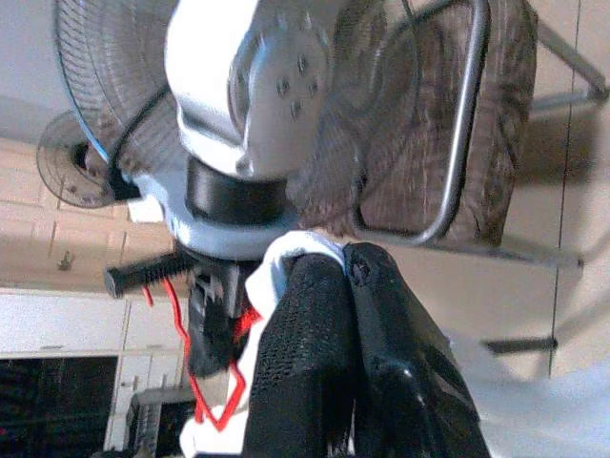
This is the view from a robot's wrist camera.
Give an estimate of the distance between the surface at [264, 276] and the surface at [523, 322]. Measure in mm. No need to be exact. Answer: 903 mm.
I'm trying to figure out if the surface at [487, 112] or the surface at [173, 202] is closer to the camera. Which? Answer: The surface at [173, 202].
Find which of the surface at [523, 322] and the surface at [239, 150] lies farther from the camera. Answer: The surface at [523, 322].
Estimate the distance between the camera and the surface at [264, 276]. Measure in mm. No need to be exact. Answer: 109 mm.
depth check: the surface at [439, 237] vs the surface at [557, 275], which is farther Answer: The surface at [557, 275].
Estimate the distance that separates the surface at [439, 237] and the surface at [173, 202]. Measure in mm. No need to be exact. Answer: 471 mm.
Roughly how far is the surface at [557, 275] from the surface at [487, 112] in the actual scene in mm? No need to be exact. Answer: 443 mm.
